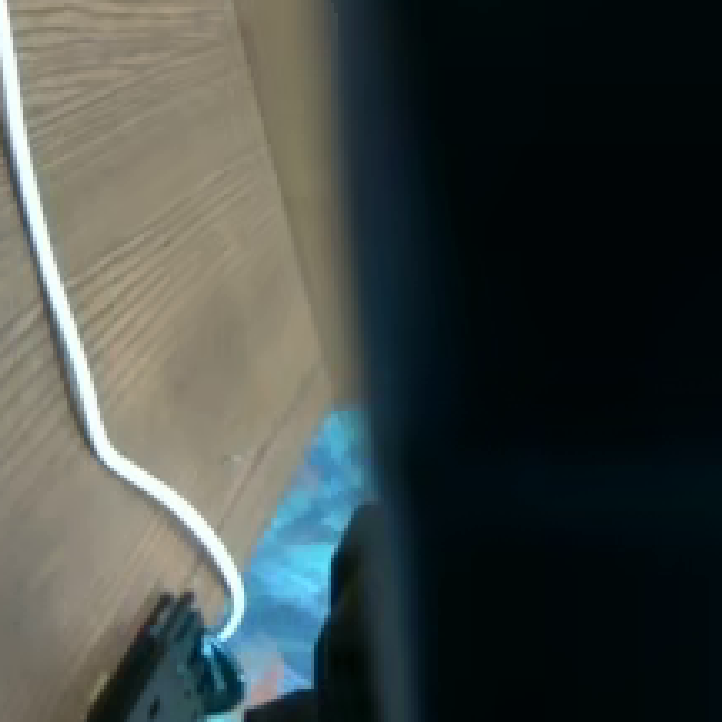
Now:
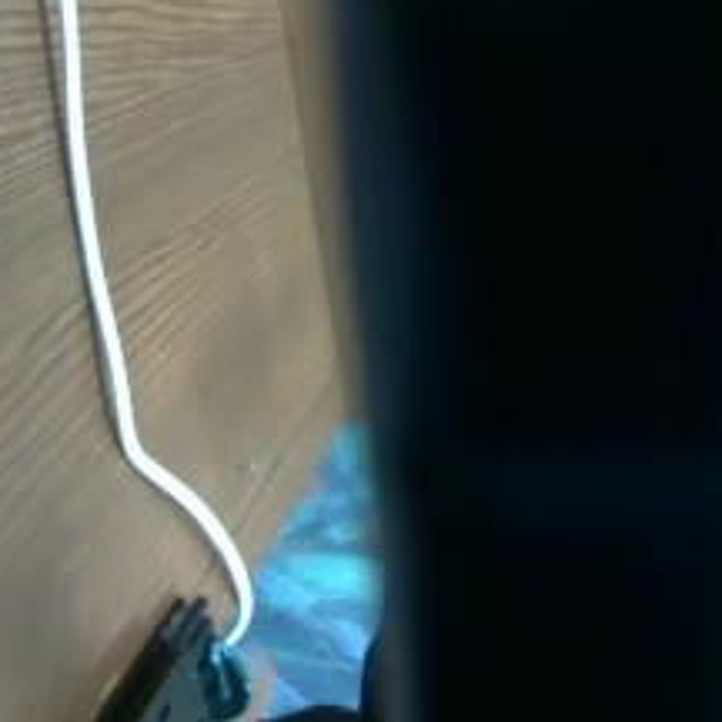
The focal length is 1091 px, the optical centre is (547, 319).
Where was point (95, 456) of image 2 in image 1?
[65, 459]
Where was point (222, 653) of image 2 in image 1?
[213, 647]
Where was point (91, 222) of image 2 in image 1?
[43, 226]
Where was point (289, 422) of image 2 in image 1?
[271, 414]
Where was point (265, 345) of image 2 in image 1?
[240, 339]
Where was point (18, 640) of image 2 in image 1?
out of view
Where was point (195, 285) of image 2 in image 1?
[160, 283]
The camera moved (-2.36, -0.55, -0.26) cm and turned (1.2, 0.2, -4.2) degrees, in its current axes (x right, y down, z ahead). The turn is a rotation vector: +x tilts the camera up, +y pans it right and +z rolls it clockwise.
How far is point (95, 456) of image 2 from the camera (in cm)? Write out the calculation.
Same point in image 1: (65, 459)
Lens distortion: small
With the camera's turn undone = (65, 459) rotated by (-1.2, -0.2, 4.2) degrees = (49, 446)
Parallax in x = 49 − 95 = -46 px
Pixels from centre = 49 − 547 = -498 px
Depth = (focal length × move right − pixels from centre × move ahead) / parallax = (1091 × (-2.36) − (-498) × (-0.26)) / (-46) = (-2574.76 − 129.48) / (-46) = -2704.24 / (-46) = 58.8 cm
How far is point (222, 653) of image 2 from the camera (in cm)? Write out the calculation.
Same point in image 1: (213, 647)
Lens distortion: small
With the camera's turn undone = (213, 647) rotated by (-1.2, -0.2, 4.2) degrees = (183, 647)
Parallax in x = 183 − 222 = -39 px
Pixels from centre = 183 − 547 = -364 px
Depth = (focal length × move right − pixels from centre × move ahead) / parallax = (1091 × (-2.36) − (-364) × (-0.26)) / (-39) = (-2574.76 − 94.64) / (-39) = -2669.4 / (-39) = 68.4 cm
